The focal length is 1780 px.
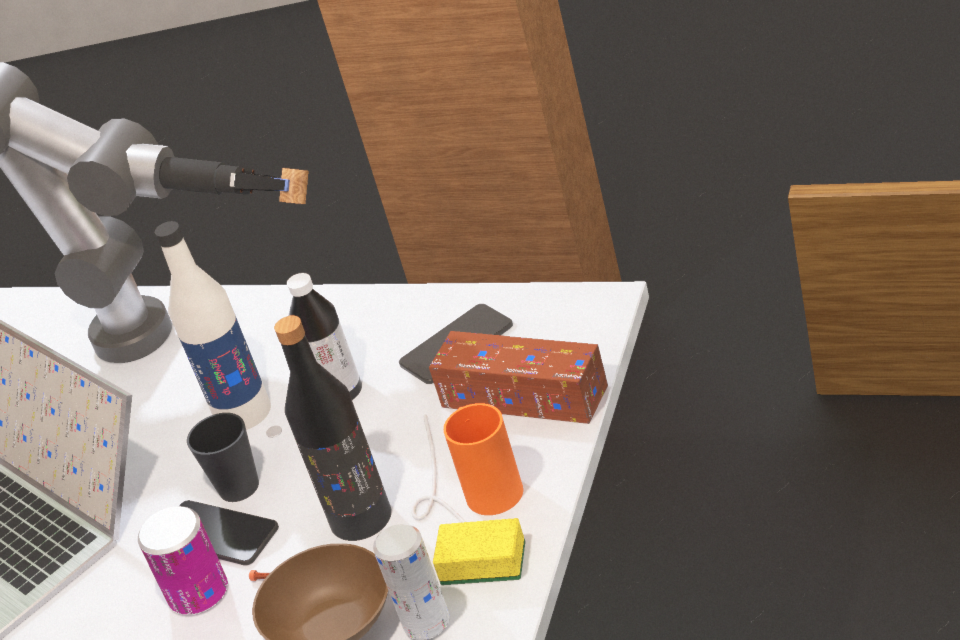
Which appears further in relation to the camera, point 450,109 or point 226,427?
point 450,109

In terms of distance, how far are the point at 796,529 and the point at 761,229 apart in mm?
903

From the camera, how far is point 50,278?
4.349 m

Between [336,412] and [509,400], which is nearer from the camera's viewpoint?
[336,412]

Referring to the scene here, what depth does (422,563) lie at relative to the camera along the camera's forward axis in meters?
1.873

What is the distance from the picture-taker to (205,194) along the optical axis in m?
4.489

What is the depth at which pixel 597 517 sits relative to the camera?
3.288m

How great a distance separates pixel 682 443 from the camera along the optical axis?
3390 millimetres

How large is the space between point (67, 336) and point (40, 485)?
337 millimetres

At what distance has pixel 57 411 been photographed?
2.217 metres

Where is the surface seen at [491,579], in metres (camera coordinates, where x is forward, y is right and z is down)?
(1.976, 0.013, 0.289)

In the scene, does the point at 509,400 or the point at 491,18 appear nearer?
the point at 509,400

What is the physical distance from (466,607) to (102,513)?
0.501 m

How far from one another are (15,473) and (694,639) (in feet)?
4.089

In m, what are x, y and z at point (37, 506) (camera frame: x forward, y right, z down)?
(2.242, -0.559, 0.235)

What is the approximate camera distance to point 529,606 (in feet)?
6.359

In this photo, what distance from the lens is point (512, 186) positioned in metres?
3.403
